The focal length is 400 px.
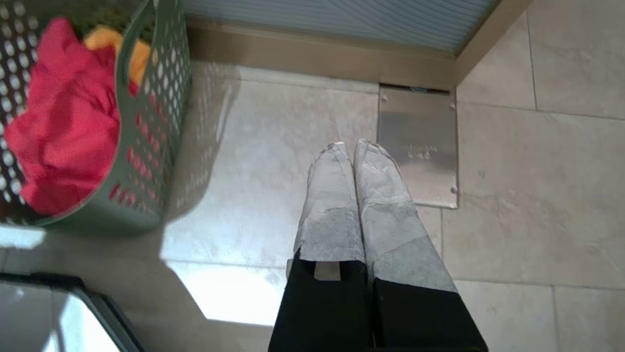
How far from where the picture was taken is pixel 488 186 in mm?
768

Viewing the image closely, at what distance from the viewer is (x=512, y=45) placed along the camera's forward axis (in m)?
0.849

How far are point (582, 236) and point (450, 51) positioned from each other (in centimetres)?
43.6

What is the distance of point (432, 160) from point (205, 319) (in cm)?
49.0

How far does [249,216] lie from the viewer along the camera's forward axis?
2.257ft

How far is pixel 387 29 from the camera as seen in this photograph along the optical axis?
0.681 metres

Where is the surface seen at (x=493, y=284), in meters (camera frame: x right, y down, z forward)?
(0.327, 0.197, 0.721)

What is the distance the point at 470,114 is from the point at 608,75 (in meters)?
0.353

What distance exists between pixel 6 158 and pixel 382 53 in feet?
2.044

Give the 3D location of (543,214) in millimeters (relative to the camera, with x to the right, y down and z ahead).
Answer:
(443, 75, 761)

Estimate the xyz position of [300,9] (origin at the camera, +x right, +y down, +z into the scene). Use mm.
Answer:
(-20, -274, 658)

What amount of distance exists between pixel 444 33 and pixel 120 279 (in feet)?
2.207

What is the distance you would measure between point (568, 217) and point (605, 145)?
19.4 centimetres

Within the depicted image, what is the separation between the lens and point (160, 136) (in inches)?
21.88

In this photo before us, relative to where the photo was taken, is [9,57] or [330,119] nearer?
[9,57]

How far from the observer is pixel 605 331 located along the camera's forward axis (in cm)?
71.4

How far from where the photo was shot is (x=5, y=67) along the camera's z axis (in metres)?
0.582

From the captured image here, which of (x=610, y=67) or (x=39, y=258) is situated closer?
(x=39, y=258)

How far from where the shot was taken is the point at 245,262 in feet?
2.198

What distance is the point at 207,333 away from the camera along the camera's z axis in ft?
2.093

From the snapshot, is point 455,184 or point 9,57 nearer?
point 9,57
